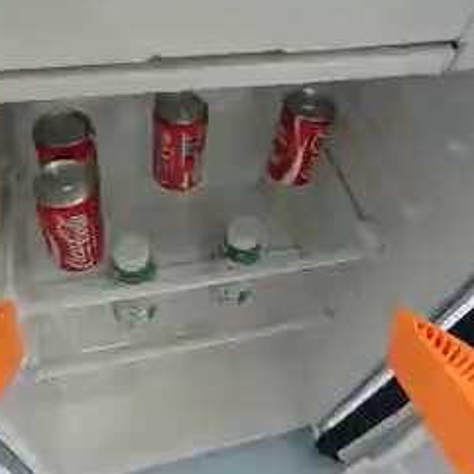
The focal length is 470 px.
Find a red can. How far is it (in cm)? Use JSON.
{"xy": [67, 201], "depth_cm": 39.0}
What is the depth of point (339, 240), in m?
0.559
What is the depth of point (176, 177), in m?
0.519
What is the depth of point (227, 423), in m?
0.744
